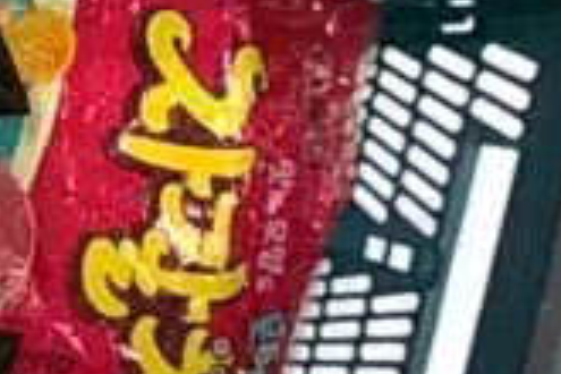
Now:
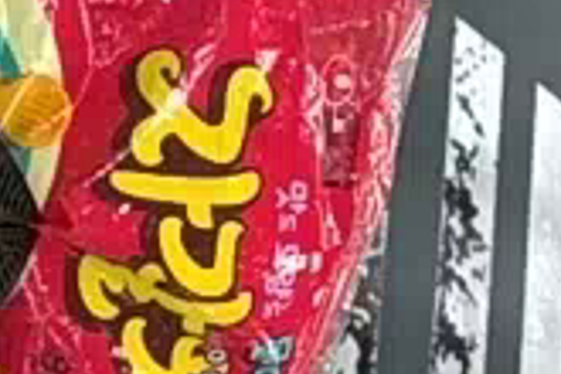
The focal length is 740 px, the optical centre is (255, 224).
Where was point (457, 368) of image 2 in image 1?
out of view
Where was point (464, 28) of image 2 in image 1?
out of view
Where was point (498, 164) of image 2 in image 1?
out of view
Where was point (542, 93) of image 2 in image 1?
out of view
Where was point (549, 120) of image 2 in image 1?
out of view
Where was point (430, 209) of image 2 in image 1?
out of view
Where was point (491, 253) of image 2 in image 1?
out of view
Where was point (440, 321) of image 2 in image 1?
out of view
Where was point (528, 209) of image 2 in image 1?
out of view
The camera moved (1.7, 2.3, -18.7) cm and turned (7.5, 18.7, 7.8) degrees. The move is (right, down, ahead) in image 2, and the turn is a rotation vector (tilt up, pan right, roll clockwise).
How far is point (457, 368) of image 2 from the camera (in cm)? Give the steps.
Match in image 1: out of view, so can't triangulate
Depth by eye ≈ 250.1 cm
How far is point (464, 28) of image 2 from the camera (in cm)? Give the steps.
Match in image 1: out of view, so can't triangulate
Depth by eye ≈ 255.6 cm
